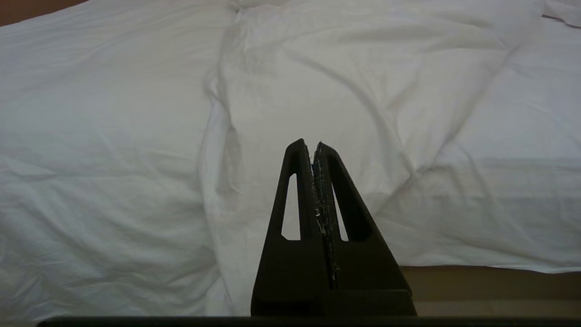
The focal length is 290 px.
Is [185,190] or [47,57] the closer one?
[185,190]

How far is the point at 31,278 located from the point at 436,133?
0.656m

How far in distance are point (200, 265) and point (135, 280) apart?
0.358ft

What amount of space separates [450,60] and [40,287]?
751 millimetres

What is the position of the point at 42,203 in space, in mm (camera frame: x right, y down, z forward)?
(-359, 56, 420)

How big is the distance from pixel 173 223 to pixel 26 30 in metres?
0.735

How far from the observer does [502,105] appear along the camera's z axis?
0.479 meters

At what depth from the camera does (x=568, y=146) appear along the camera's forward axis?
1.380ft

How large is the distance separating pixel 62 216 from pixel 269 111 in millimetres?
338

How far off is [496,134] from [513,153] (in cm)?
3.5

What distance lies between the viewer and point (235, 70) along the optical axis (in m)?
0.435

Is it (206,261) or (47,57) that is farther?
(47,57)

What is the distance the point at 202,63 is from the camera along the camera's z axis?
0.565 m

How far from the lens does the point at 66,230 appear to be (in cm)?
42.4

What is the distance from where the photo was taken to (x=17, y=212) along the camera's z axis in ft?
1.386

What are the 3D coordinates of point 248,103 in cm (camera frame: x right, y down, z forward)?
(-5.5, -7.7, 37.5)

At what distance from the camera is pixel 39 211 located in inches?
16.58

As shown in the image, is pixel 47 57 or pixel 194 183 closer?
pixel 194 183

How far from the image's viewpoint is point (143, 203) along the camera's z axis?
414 mm

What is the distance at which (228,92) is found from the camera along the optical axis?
0.398m

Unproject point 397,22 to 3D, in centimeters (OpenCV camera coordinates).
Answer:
(16.6, -22.3, 46.1)
